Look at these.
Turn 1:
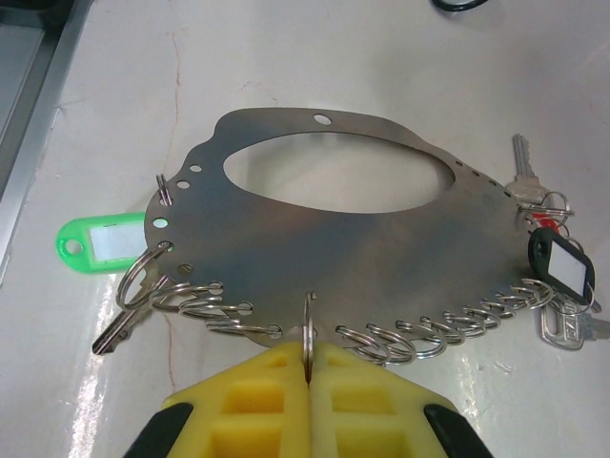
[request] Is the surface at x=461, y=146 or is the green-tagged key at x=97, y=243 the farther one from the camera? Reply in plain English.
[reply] The surface at x=461, y=146 is further away.
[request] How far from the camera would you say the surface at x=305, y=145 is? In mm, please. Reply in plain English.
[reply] That's 188 mm.
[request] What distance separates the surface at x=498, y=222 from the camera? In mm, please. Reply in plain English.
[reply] About 163 mm.
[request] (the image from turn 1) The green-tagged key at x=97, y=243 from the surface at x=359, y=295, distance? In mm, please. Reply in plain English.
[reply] Around 100 mm, point to point.
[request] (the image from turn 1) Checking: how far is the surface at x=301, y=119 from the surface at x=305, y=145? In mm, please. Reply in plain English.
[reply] Looks like 14 mm.
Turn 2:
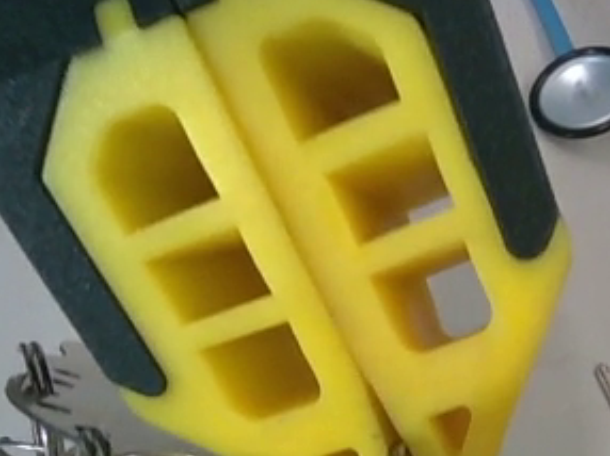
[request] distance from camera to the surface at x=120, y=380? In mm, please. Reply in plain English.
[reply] Depth: 90 mm.
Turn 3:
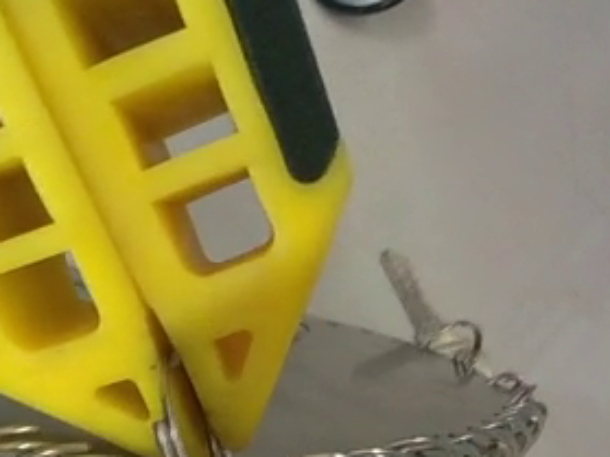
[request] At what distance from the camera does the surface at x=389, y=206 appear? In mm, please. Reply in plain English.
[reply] Close to 285 mm.
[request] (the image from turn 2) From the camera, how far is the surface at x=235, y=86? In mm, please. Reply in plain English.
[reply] About 79 mm.
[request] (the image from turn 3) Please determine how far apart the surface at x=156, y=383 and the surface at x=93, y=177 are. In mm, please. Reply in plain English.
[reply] About 24 mm.
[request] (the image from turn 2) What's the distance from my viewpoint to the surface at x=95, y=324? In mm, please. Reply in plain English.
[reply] Around 88 mm.
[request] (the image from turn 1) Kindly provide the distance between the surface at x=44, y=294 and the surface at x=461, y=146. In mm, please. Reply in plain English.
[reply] Close to 206 mm.
